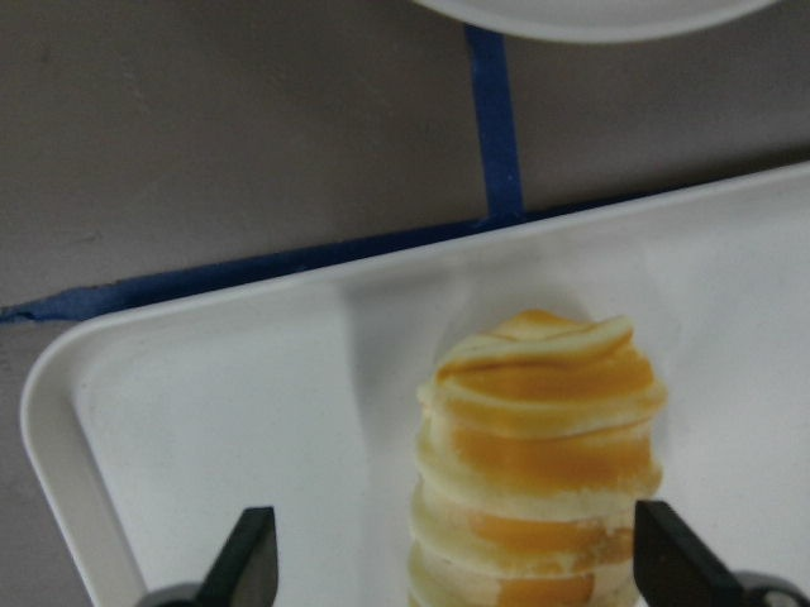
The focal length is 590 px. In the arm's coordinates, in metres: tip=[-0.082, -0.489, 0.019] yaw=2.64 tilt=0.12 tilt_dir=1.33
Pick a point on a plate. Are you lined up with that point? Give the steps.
Plate: at (179, 414)
Spot straight below the gripper: (452, 519)
Error right in the image ~ -0.078 m
Error up in the image ~ 0.024 m
Image right, in the arm's axes = (cos(yaw), sin(yaw)) = (cos(2.64), sin(2.64)) = (-0.877, 0.481)
Image up, in the arm's axes = (-sin(yaw), cos(yaw)) = (-0.481, -0.877)
Move = error right * image right + error up * image up = -0.078 * (-0.877, 0.481) + 0.024 * (-0.481, -0.877) = (0.057, -0.059) m
Target = tip + move = (-0.082, -0.489) + (0.057, -0.059) = (-0.025, -0.548) m
Distance to move = sqrt(0.057**2 + (-0.059)**2) = 0.082 m
Lined up (within 0.02 m)? 0.082 >= 0.02, so no
